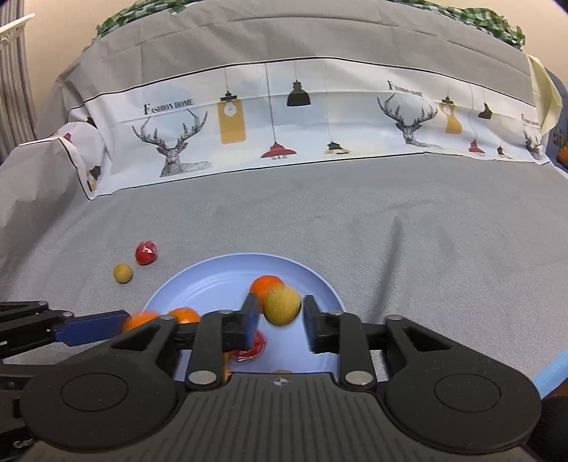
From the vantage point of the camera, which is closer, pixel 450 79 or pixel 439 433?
pixel 439 433

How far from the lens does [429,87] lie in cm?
57.1

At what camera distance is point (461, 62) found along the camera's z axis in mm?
535

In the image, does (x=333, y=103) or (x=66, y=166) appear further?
(x=333, y=103)

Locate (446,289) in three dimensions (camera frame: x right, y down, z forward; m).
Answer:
(0.191, 0.059, 0.262)

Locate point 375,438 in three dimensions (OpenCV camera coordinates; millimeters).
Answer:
(18, 38, 37)

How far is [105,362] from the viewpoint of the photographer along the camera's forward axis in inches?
2.14

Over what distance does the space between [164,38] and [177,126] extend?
9.85 inches

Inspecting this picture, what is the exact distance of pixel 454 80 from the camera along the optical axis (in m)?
0.559

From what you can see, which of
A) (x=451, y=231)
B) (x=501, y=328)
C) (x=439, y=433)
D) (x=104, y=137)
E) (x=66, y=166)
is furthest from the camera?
(x=104, y=137)

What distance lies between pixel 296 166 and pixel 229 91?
0.258 meters

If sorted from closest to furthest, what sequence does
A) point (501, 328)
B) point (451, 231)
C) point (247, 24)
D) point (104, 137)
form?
point (501, 328), point (451, 231), point (247, 24), point (104, 137)

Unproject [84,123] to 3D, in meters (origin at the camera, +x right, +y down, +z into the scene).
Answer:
(-0.503, -0.291, 0.493)

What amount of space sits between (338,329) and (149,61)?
0.723 m

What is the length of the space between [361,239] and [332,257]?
0.055m

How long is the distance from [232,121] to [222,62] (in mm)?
157

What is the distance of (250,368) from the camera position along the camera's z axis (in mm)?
211

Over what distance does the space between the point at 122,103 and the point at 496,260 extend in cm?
83.3

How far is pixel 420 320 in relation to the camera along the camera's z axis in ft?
0.773

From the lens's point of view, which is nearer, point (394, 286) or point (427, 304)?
point (427, 304)

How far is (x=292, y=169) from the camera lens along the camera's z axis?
528mm

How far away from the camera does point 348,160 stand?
1.824 ft

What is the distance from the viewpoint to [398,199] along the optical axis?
1.383ft
